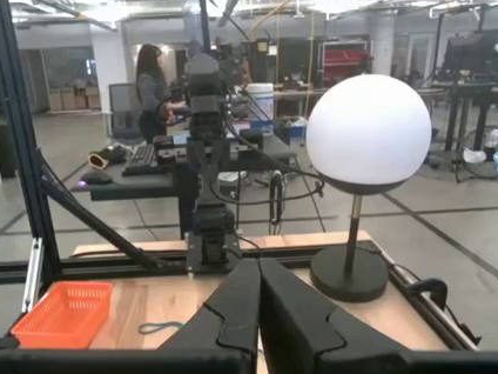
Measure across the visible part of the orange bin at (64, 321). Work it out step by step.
Actual size ≈ 13.0 cm
Edges: (29, 313), (107, 316)
Size in the image = √((107 - 29)² + (316 - 313)²) = 78 px
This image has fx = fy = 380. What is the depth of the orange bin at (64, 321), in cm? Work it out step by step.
Distance from the camera = focal length · actual size / size in the image = 380 · 13.0 / 78 = 63.3 cm
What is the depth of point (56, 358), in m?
0.04
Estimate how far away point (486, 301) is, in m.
2.12
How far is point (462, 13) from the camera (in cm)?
379.6
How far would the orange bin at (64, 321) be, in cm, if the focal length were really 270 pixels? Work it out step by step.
Distance from the camera = focal length · actual size / size in the image = 270 · 13.0 / 78 = 45.0 cm
